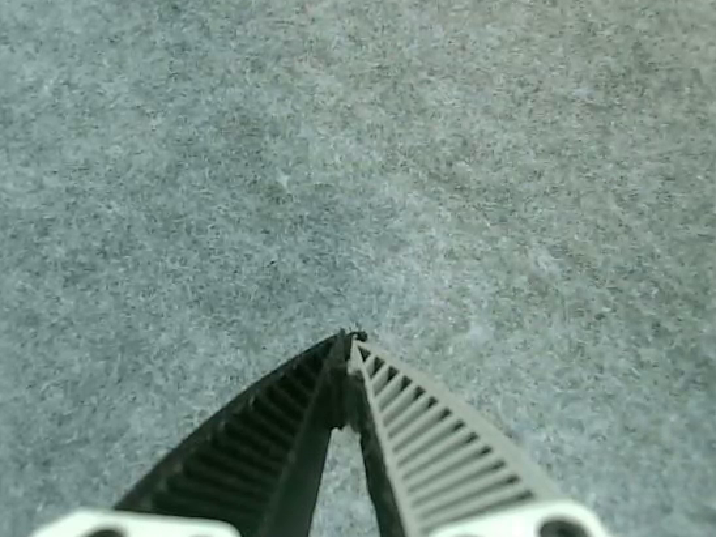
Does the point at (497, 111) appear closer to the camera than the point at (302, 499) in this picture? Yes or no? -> no
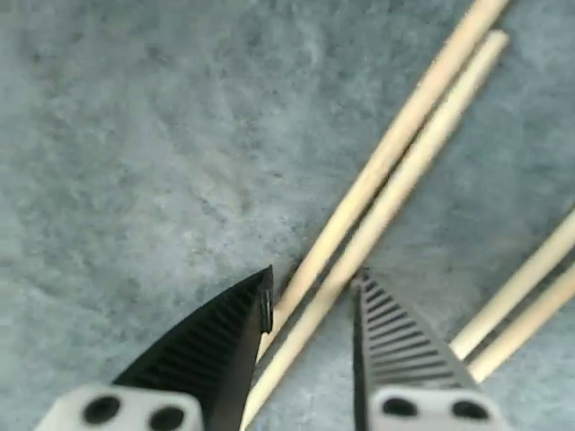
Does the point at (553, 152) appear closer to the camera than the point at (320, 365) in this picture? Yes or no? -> yes
